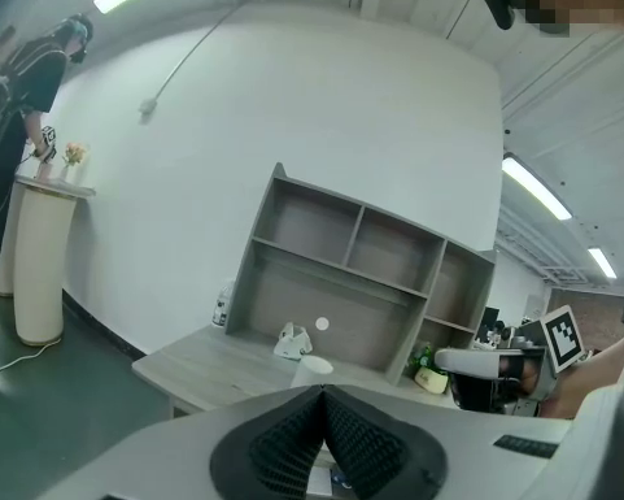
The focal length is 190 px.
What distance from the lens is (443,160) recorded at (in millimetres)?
801

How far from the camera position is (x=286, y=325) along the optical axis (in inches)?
29.32

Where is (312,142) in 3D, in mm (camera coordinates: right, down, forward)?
(-6, -487, 849)

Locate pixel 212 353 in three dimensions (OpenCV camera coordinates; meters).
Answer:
(-0.291, 0.284, 0.479)

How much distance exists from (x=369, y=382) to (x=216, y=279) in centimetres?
74.2

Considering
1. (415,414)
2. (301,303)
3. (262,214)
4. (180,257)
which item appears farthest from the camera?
(180,257)

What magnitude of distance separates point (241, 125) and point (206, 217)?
480 mm

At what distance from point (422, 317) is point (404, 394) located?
11.26 inches

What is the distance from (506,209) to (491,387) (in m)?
3.593

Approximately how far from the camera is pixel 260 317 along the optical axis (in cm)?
75.3

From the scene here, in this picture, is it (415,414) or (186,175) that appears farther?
(186,175)

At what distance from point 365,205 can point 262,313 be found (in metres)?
0.565

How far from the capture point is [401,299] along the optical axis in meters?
0.717

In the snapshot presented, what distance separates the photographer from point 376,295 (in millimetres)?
727

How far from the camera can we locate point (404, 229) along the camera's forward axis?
0.700m

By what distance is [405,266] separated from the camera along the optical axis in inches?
29.21

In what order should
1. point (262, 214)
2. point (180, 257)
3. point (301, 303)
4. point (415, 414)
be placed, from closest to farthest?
point (415, 414), point (262, 214), point (301, 303), point (180, 257)

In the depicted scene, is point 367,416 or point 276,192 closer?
point 367,416

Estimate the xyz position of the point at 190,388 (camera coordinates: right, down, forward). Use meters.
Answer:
(-0.264, 0.277, 0.314)

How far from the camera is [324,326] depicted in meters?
0.736

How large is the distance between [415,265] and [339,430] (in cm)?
79.3

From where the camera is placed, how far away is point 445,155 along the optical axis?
804 millimetres

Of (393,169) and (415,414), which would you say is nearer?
(415,414)
